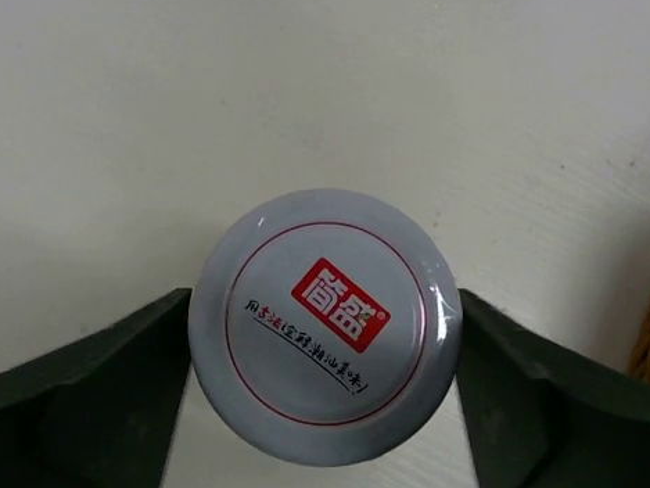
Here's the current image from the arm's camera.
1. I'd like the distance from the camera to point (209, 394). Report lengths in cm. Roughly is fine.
approx. 12 centimeters
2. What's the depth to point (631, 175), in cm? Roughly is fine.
approx. 23 centimeters
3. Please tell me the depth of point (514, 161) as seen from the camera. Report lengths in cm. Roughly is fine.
approx. 23 centimeters
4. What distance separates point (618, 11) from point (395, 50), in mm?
approx. 110 millimeters
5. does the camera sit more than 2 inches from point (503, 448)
yes
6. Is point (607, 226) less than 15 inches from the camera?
yes
